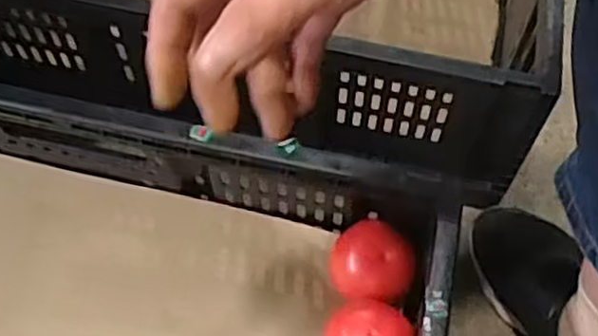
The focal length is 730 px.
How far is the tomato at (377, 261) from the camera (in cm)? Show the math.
Endpoints: (329, 261), (415, 261)
Real span ≈ 6.6 cm
Span in the image = 415 - 329 = 86 px
Distance = focal length × real span / span in the image = 730 × 6.6 / 86 = 56.0 cm
